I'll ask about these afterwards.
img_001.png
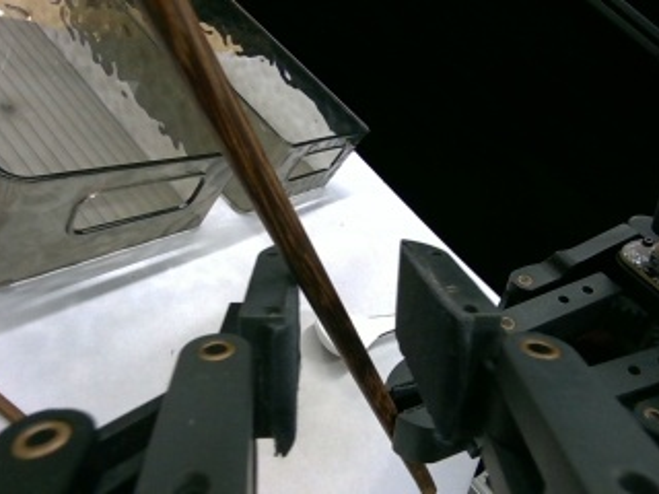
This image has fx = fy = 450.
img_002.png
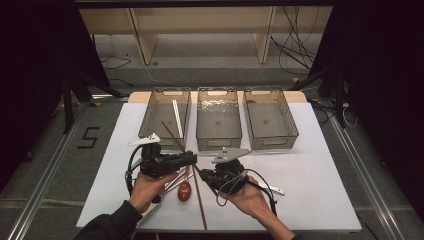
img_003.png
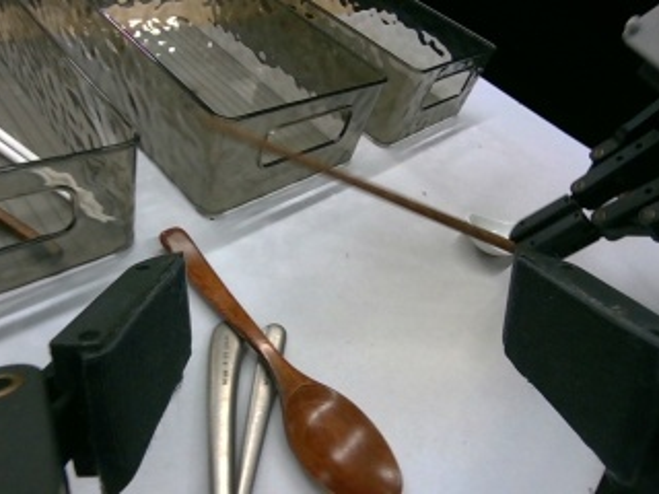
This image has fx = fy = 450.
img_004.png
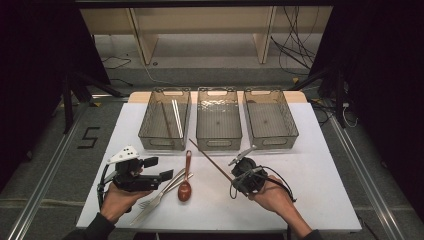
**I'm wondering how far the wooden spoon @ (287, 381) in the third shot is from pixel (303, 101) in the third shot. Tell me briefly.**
It comes to 16.4 cm.

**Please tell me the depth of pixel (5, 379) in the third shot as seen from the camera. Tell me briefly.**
I'd estimate 6.1 cm.

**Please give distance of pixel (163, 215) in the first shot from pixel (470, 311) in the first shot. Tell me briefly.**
About 23.4 cm.

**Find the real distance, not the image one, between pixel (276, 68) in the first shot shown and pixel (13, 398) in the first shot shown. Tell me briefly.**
The distance is about 39.6 cm.

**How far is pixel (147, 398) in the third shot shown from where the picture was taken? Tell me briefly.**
Somewhere near 7.7 cm.

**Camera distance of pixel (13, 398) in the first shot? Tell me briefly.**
Maybe 18.6 cm.

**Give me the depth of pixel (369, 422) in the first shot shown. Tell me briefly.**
30.0 cm, roughly.

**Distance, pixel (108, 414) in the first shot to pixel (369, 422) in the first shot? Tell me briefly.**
Roughly 16.6 cm in a straight line.

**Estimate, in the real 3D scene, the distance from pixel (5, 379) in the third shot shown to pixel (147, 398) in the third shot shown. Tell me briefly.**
Best guess: 2.2 cm.

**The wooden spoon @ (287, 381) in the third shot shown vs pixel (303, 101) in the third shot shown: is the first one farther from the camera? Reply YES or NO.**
NO

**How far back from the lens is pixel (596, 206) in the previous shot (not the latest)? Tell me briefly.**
25.9 cm.

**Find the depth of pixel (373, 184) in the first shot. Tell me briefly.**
About 56.2 cm from the camera.

